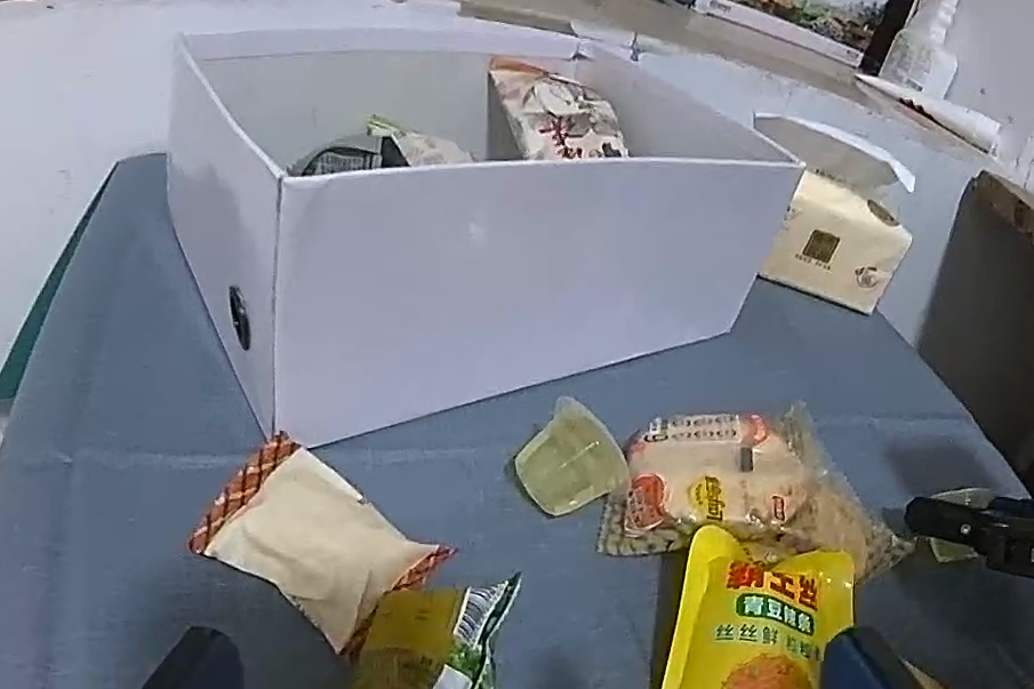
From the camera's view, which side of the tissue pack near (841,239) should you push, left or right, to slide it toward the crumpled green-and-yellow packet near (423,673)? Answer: Right.
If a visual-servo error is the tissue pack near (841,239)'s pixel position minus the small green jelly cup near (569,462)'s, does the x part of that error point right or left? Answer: Right.
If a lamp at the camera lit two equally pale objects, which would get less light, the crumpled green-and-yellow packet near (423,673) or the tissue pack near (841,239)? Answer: The tissue pack.
